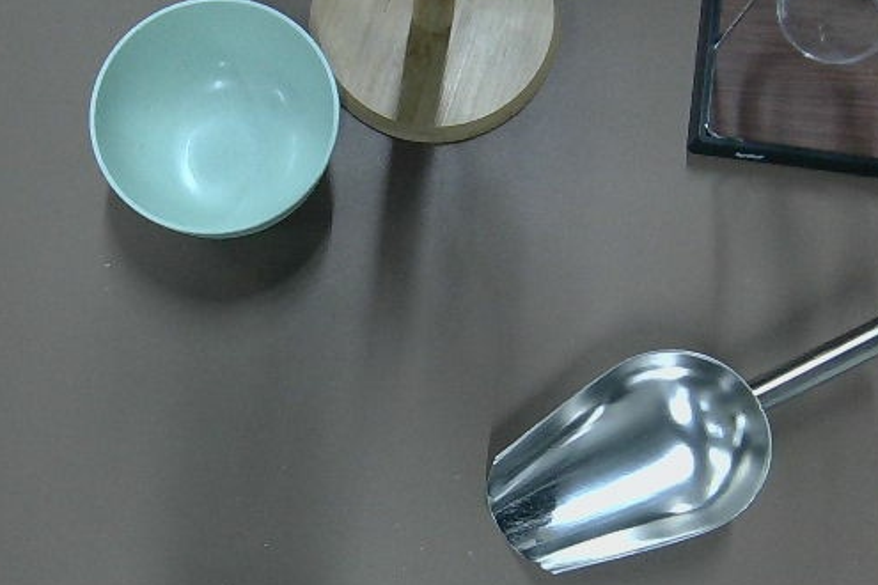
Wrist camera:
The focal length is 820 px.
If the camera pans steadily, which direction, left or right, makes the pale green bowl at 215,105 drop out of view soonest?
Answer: Right
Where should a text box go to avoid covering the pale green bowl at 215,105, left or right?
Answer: Right
